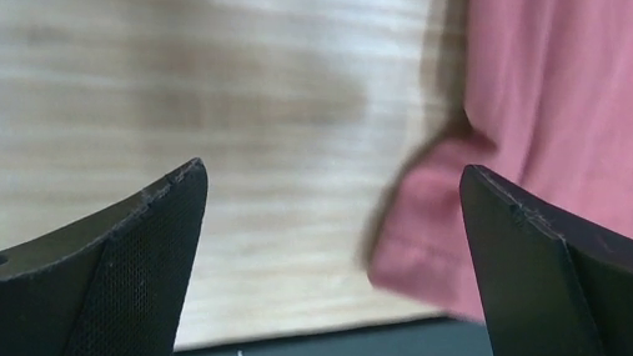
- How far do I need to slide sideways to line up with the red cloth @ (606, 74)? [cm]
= 12.1 to the right
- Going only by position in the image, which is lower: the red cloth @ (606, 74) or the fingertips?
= the fingertips
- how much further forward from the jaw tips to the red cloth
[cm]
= 7.3
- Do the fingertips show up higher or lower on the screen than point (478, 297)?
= higher
